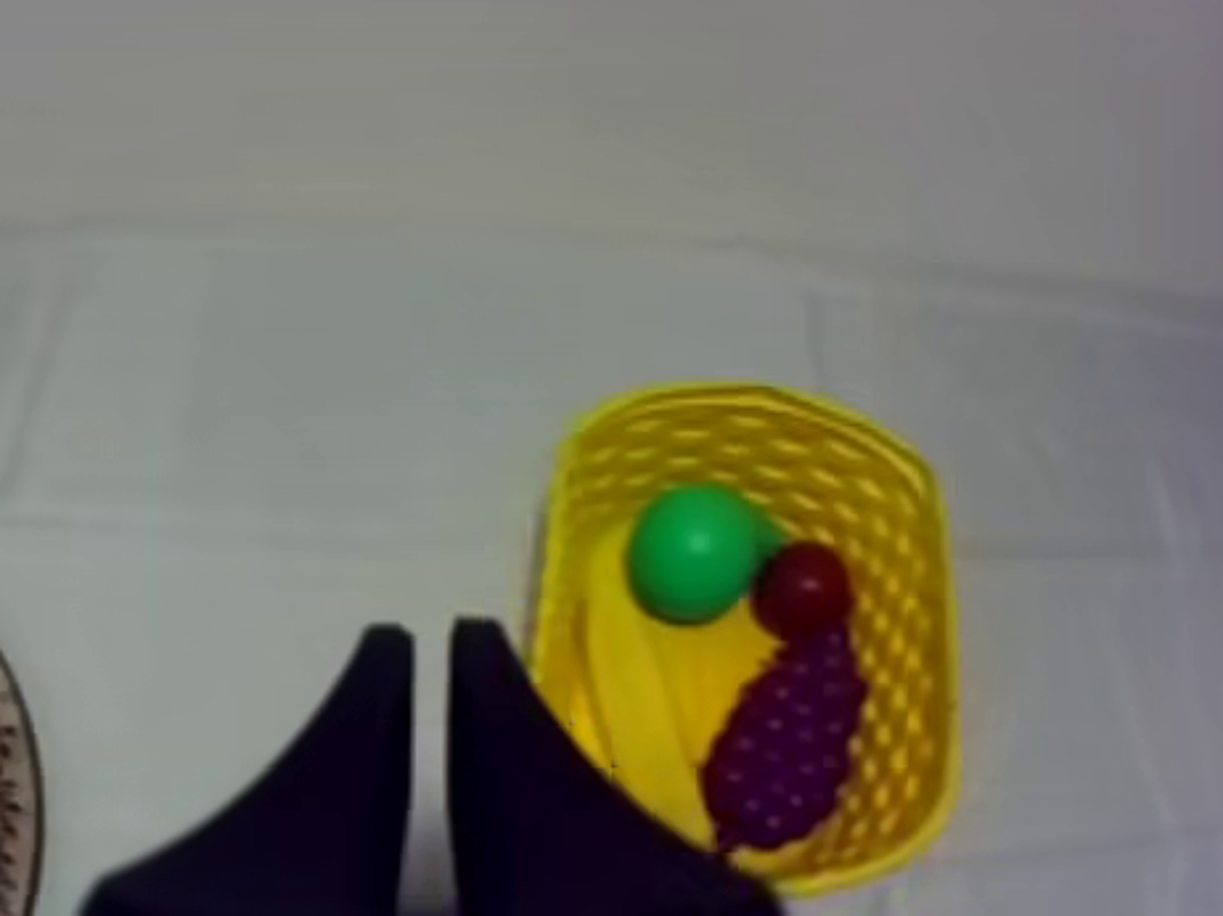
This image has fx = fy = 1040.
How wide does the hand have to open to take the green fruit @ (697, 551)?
It measures about 62 millimeters.
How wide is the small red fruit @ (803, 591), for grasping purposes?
About 46 millimeters, judging by the image.
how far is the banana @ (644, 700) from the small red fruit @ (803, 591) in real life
Around 88 millimeters, point to point.
